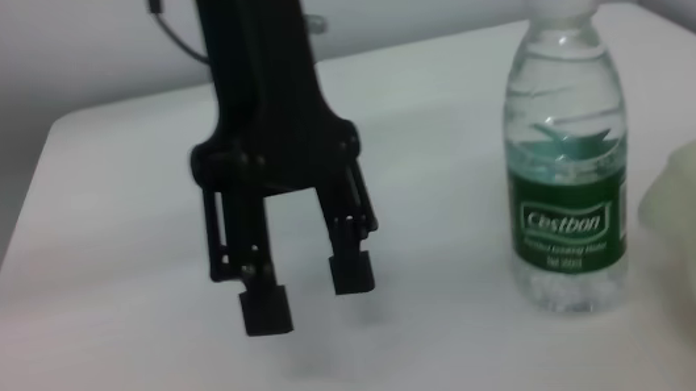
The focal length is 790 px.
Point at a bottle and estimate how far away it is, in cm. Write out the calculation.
Pixel: (566, 108)
Edge pixels: (505, 138), (626, 138)
Apparent size = 626 - 505 = 121 px
Physical size ≈ 5.7 cm
Distance from the camera = focal length · physical size / apparent size = 790 · 5.7 / 121 = 37.2 cm
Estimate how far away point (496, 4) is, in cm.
84.5
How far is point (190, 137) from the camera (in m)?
0.684
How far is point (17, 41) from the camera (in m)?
0.747
